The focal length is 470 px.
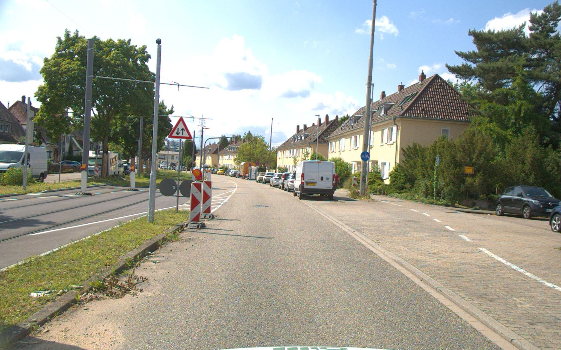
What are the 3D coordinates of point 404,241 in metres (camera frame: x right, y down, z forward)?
(2.83, 1.56, 11.20)

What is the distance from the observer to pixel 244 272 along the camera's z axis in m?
7.21

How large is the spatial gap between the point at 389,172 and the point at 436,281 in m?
29.8

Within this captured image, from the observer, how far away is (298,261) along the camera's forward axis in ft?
27.1

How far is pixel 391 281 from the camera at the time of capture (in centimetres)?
686

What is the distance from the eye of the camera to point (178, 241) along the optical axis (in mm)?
10218

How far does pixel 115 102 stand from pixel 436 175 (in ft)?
101

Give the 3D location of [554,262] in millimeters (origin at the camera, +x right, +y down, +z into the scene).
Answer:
(4952, 1585, 8669)

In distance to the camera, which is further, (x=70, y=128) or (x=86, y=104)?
(x=70, y=128)

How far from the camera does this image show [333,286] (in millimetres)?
6466

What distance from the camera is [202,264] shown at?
7881 mm

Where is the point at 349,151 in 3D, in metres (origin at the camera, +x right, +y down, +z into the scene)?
(7.42, -2.30, 54.50)

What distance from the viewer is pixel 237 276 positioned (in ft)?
22.7

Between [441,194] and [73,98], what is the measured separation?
99.9 feet

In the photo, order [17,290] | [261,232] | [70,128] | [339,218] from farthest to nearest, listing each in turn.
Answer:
[70,128] → [339,218] → [261,232] → [17,290]

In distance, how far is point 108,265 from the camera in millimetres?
6881

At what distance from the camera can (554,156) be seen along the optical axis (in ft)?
98.5

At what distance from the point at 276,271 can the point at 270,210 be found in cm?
1181

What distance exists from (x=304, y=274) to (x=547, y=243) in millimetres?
7000

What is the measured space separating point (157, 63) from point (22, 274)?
7.23 m

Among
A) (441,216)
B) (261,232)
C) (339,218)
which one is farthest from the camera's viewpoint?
(441,216)

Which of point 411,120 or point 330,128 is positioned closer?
point 411,120

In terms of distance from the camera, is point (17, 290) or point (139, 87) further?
point (139, 87)
